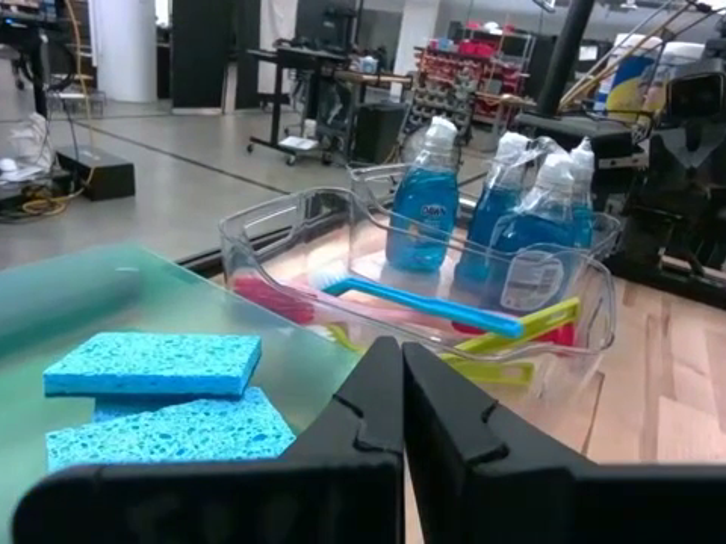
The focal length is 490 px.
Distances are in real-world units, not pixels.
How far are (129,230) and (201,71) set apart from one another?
9.607ft

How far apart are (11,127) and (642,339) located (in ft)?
12.613

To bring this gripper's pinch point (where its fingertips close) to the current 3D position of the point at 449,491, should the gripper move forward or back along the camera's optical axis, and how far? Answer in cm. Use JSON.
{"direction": "back", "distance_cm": 4.1}

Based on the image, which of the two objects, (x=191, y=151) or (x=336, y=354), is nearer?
(x=336, y=354)

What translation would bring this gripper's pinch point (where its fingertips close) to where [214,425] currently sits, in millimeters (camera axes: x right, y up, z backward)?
(-84, -56, -133)

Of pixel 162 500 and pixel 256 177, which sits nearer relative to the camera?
pixel 162 500

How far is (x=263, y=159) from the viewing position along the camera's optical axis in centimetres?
423.0

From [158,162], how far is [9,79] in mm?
1145

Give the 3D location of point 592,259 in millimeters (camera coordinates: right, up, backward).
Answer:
(204, 11, -437)

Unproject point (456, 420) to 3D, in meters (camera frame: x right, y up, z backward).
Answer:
(0.013, -0.021, -0.070)

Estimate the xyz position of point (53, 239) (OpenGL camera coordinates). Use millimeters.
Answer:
(-1521, 160, -2385)

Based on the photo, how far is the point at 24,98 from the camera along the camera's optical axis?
345.1cm

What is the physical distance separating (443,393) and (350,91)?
4.314 meters

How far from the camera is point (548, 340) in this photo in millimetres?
377

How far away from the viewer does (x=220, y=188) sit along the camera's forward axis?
3413 mm

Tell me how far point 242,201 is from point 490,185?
9.511ft

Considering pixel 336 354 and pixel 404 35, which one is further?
pixel 404 35

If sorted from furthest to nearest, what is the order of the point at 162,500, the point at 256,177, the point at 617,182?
the point at 256,177
the point at 617,182
the point at 162,500

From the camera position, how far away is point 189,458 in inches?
8.66

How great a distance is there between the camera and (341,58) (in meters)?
3.906

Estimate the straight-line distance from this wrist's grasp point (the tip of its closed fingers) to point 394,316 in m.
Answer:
0.284

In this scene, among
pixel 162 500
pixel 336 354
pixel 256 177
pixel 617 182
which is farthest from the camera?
pixel 256 177

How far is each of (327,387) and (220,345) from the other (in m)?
0.071

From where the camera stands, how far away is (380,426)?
6.7 centimetres

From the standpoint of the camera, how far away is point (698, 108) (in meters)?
0.477

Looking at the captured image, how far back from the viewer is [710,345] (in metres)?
0.515

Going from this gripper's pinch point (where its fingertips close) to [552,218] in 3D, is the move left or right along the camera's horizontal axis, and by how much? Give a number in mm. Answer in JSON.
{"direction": "right", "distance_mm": 153}
